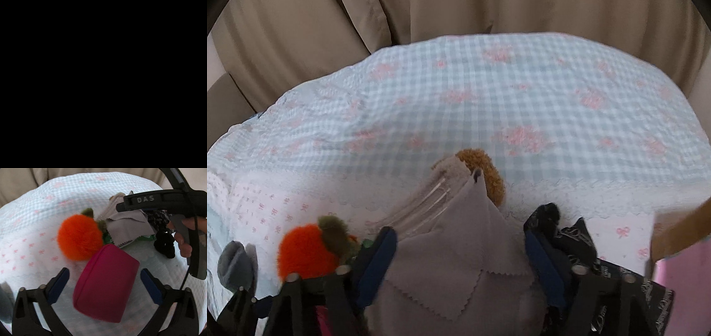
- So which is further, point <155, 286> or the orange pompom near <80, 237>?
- The orange pompom near <80, 237>.
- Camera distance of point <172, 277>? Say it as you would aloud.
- Fifteen centimetres.
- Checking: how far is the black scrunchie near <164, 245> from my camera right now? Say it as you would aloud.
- Eighteen centimetres.
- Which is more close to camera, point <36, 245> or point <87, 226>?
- Point <87, 226>.
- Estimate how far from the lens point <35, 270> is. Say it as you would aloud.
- Twelve centimetres.
